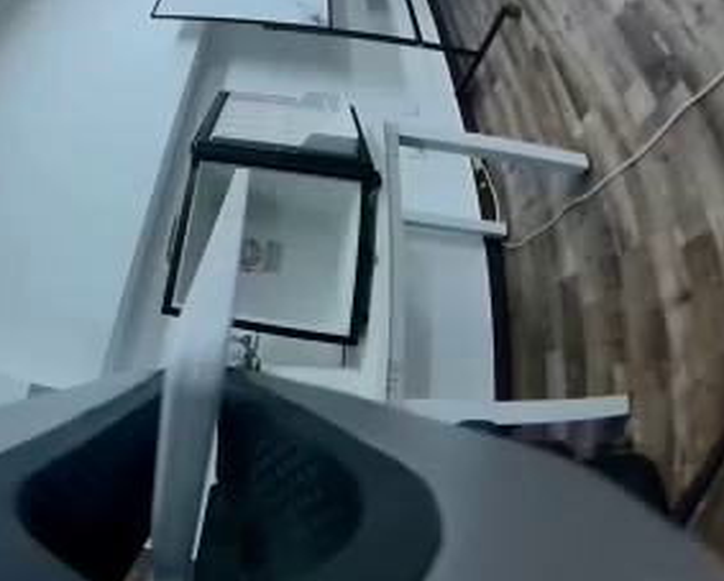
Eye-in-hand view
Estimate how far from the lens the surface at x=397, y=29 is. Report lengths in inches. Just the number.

79.8

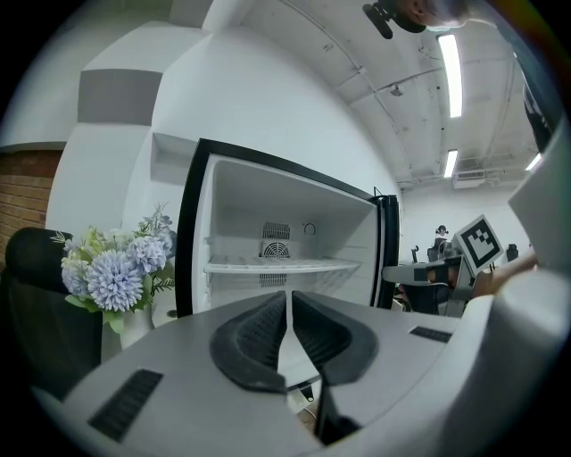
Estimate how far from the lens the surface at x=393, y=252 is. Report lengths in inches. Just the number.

10.5

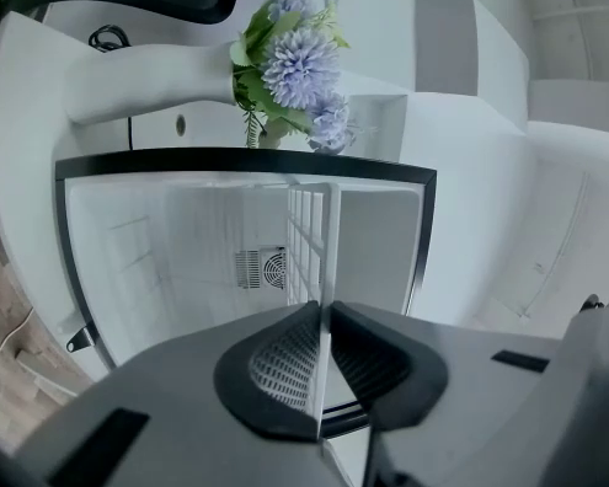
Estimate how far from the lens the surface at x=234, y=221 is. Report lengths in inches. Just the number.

13.8

